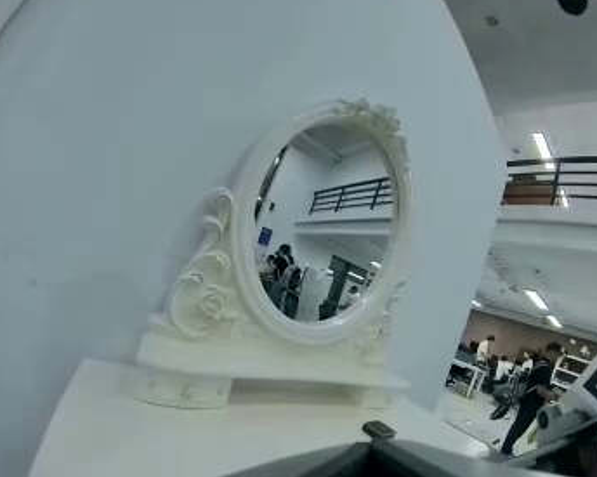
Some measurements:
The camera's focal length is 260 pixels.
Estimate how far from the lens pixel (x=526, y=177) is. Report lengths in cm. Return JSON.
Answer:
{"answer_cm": 278.6}
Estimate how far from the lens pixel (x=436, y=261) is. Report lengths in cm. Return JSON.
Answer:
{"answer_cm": 91.2}
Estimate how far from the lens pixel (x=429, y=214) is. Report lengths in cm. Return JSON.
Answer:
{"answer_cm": 88.1}
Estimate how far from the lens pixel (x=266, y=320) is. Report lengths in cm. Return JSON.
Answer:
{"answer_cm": 61.8}
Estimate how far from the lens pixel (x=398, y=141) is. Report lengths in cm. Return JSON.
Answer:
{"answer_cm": 76.7}
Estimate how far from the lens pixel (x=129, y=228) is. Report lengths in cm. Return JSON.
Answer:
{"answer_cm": 55.4}
